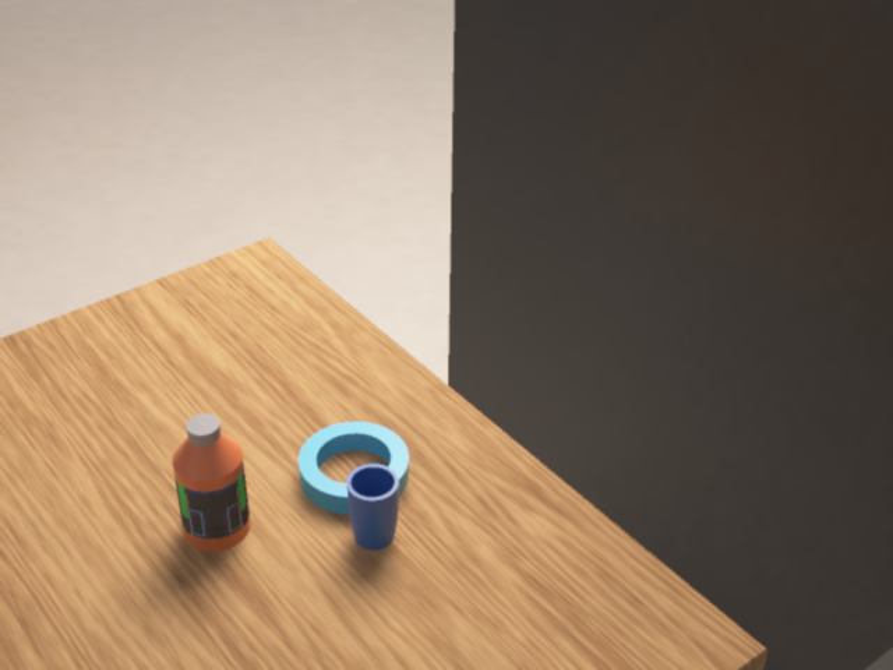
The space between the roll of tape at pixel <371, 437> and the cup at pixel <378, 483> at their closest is 0.009 m.
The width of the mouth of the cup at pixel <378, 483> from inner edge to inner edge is 0.041 m.
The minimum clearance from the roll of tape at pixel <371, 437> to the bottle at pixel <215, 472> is 0.061 m.
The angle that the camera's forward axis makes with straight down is 53 deg.
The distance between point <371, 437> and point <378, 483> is 0.102 m.
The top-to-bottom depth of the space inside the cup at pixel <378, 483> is 0.063 m.
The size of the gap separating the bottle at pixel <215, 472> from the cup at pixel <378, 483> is 0.097 m.
